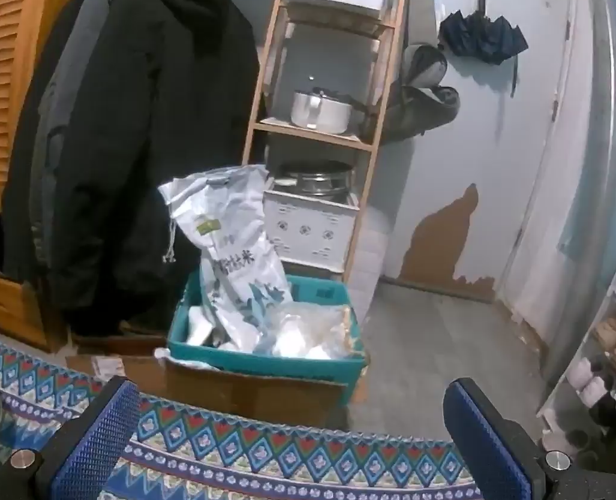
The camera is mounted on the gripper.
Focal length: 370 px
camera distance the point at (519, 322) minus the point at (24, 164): 40.9 inches
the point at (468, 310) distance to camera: 67.5 inches
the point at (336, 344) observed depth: 25.8 inches
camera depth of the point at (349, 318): 24.3 inches
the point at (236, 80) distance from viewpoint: 33.7 inches
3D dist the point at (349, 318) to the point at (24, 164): 28.7 inches
